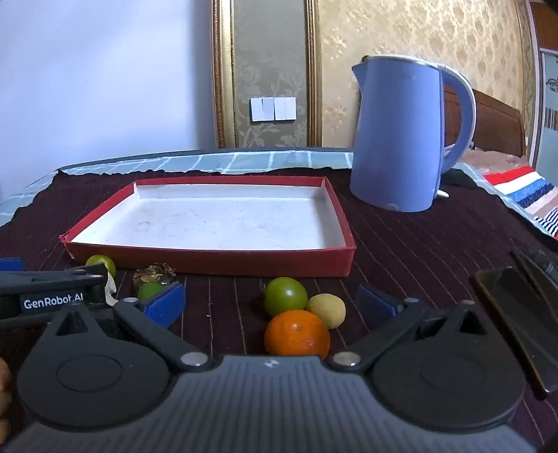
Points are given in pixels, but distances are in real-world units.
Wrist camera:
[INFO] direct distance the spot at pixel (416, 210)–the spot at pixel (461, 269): 15cm
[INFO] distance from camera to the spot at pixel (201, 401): 4cm
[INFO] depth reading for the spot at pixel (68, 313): 6cm
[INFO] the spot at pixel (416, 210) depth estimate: 35cm
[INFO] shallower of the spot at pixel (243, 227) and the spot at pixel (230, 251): the spot at pixel (230, 251)
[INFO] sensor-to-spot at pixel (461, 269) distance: 23cm
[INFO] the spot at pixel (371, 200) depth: 38cm
